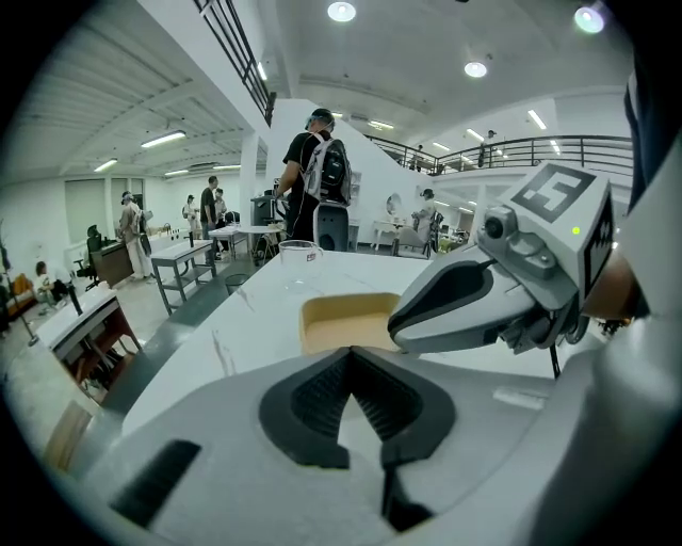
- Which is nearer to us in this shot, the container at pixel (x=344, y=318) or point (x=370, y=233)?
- The container at pixel (x=344, y=318).
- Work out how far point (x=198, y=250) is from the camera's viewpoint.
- 1.52 metres.
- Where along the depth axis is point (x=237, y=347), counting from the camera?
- 0.18 metres.
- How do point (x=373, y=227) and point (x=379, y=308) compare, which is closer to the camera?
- Point (x=379, y=308).
